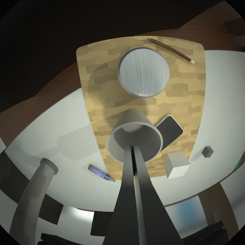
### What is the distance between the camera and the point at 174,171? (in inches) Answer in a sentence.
Along the camera's viewing axis, the point at 174,171 is 8.3 inches out.

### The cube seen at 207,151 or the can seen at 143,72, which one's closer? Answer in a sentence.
In the comparison between the can seen at 143,72 and the cube seen at 207,151, the closer to the camera is the can.

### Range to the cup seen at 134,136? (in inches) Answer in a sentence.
The cup seen at 134,136 is at a depth of 8.2 inches.

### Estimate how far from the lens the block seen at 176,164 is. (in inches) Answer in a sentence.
The z-distance from the camera to the block seen at 176,164 is 8.3 inches.

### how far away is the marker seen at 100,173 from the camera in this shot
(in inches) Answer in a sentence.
From where the picture was taken, the marker seen at 100,173 is about 11.2 inches away.

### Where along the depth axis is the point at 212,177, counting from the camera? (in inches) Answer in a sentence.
From the viewpoint of this photo, the point at 212,177 is 14.5 inches away.

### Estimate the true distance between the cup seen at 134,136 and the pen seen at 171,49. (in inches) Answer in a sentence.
The cup seen at 134,136 and the pen seen at 171,49 are 7.6 inches apart.

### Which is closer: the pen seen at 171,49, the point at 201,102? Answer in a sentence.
Comparing the pen seen at 171,49 with the point at 201,102, the nearer to the camera is the pen seen at 171,49.

